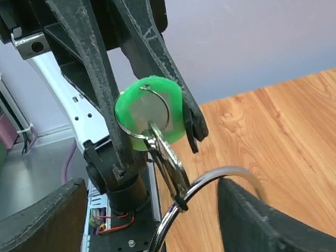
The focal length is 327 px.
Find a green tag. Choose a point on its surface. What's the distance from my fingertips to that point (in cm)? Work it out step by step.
Where the fingertips would meet: pixel (139, 186), depth ≈ 14.9 cm
Green tag: pixel (150, 111), depth ≈ 9.9 cm
Ahead = object depth - fingertip depth = 9.9 - 14.9 = -5.0 cm
Right of the fingertips ≈ 0.5 cm
Down from the fingertips ≈ -2.9 cm
Distance = sqrt(ahead^2 + right^2 + down^2) = sqrt((-5.0)^2 + 0.5^2 + (-2.9)^2) = 5.8 cm
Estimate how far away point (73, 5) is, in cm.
10.9
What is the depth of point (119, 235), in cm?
50.5
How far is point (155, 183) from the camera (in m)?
0.577
